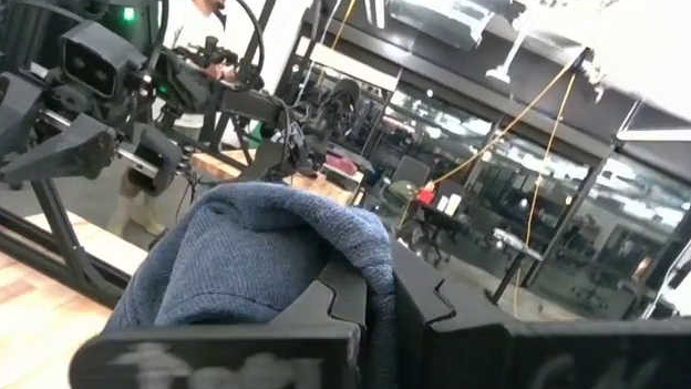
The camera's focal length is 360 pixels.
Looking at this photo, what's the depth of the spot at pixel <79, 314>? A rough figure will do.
The spot at pixel <79, 314> sits about 55 centimeters away.

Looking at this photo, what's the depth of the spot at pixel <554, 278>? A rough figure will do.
The spot at pixel <554, 278> sits about 473 centimeters away.

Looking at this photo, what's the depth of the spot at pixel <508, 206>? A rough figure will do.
The spot at pixel <508, 206> sits about 470 centimeters away.

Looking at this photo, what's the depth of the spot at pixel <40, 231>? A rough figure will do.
The spot at pixel <40, 231> sits about 66 centimeters away.

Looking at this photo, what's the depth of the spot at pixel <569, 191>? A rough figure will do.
The spot at pixel <569, 191> sits about 456 centimeters away.

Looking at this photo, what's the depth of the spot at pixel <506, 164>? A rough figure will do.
The spot at pixel <506, 164> sits about 468 centimeters away.

